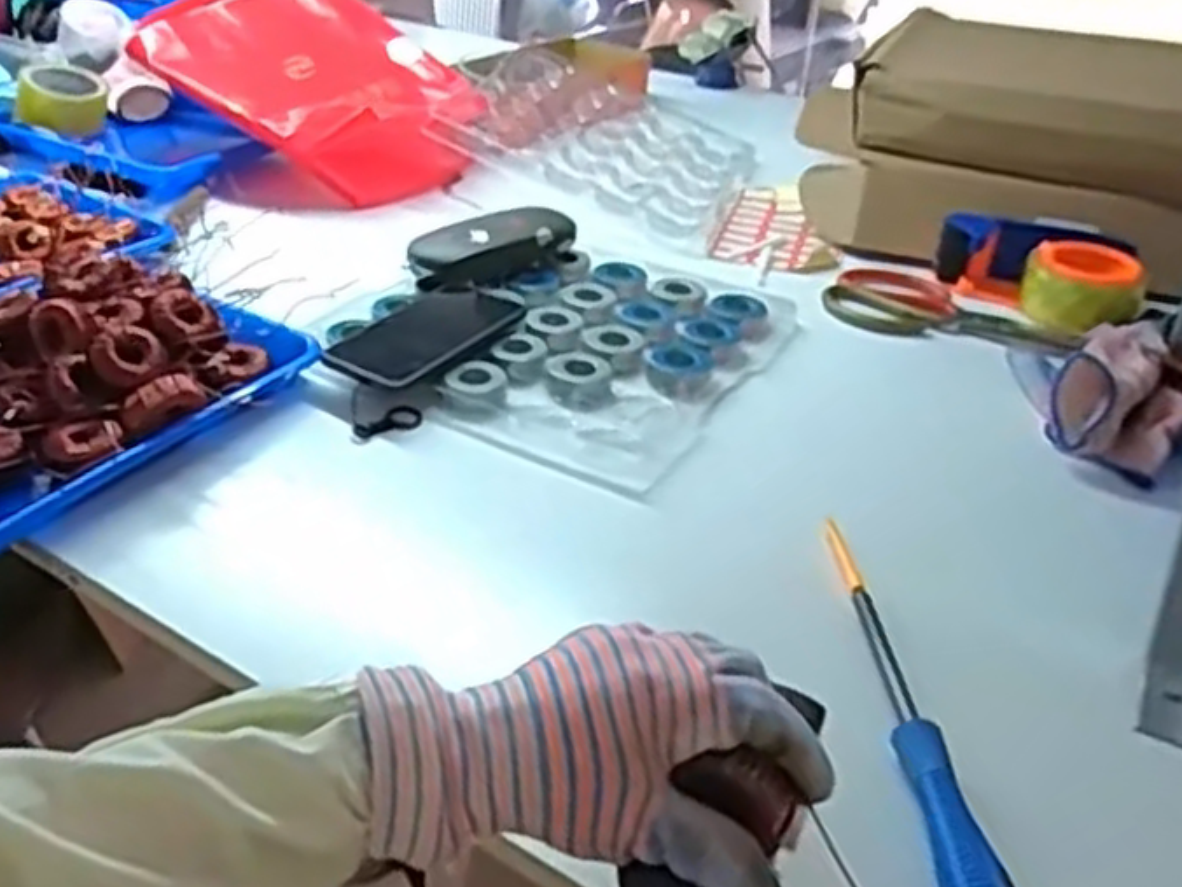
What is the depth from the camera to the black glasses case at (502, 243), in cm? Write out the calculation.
Edges: (412, 271), (575, 225)
Physical span parallel to the image plane ≈ 14.3 cm
Span in the image = √((575 - 412)² + (271 - 225)²) = 169 px
Focal length ≈ 1160 px
Depth = focal length · physical span / span in the image = 1160 · 14.3 / 169 = 98.2 cm
